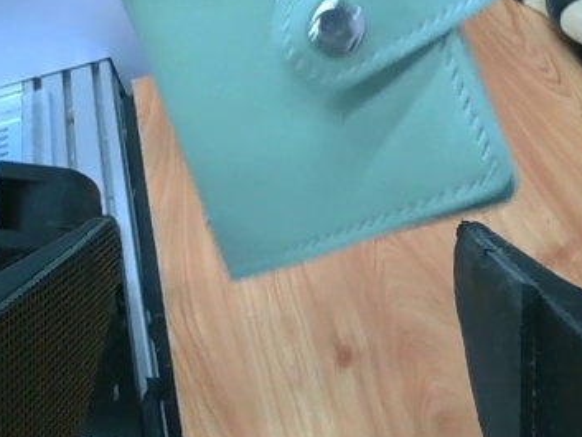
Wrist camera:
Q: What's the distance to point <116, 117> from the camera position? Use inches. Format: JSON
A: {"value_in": 26}
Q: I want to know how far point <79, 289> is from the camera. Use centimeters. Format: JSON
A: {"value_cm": 13}
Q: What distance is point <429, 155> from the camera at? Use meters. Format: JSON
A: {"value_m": 0.14}
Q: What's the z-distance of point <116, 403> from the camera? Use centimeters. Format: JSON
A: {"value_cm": 49}
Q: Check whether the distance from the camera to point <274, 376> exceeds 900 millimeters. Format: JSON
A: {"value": false}
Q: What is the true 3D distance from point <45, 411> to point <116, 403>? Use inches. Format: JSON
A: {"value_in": 16}
